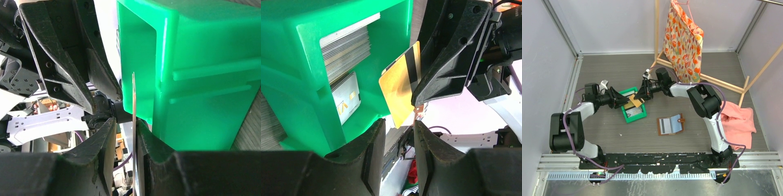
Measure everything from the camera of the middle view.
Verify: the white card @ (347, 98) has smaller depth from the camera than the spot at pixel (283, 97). No
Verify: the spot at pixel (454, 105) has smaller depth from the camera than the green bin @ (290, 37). No
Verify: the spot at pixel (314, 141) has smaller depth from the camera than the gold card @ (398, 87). Yes
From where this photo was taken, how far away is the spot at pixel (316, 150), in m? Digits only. 0.150
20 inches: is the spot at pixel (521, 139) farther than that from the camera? No
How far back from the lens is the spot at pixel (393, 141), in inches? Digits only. 21.0
